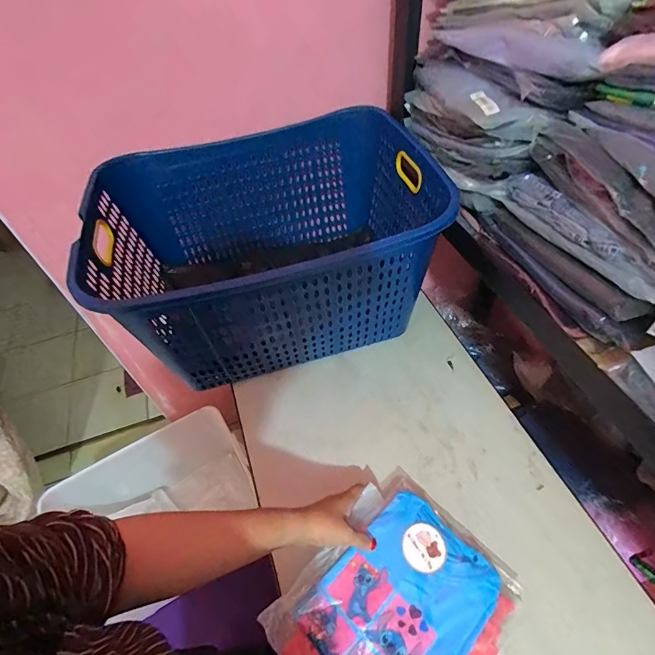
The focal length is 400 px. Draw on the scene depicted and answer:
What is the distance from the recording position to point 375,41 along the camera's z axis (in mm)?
813

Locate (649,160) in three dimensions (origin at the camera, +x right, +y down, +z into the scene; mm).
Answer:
(366, -189, 451)

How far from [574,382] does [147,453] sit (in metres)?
1.22

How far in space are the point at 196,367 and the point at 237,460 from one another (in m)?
0.82

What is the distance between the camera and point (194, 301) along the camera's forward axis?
520mm

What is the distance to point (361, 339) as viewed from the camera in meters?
0.75

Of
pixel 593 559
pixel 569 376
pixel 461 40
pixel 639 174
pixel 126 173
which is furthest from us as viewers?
pixel 569 376

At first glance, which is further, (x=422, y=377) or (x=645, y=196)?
(x=422, y=377)

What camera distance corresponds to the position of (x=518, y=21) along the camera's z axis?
53.0 centimetres

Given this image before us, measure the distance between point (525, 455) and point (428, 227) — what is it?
0.40 meters

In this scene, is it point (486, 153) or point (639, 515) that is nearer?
point (486, 153)

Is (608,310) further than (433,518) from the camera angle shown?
No

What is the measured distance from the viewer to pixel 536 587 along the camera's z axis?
54.3cm

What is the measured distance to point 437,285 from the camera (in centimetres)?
126.3

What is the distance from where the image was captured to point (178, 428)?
3.916ft

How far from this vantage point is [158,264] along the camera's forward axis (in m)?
0.82

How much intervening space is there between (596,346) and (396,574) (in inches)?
16.14

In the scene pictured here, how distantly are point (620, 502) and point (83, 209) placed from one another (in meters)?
1.20

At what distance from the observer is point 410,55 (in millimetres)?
691

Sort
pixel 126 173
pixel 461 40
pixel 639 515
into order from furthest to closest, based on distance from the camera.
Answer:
1. pixel 639 515
2. pixel 126 173
3. pixel 461 40

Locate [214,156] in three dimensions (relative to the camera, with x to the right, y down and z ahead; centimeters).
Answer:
(-22.0, -33.4, 77.4)

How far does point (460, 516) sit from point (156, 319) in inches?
20.81

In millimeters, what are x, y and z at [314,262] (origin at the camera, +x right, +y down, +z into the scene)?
(-17, -88, 539)
